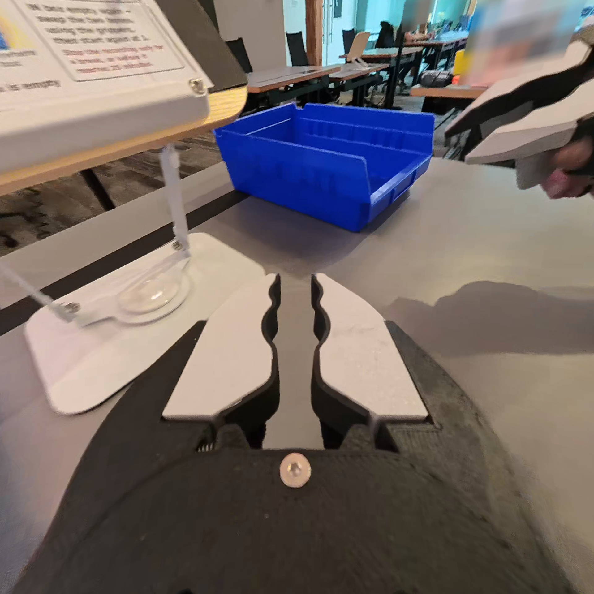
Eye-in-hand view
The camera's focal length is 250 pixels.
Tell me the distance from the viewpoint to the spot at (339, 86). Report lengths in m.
2.697 m

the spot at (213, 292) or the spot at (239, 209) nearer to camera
The spot at (213, 292)

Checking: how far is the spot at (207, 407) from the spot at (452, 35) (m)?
7.559 m

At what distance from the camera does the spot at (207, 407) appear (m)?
0.064 m

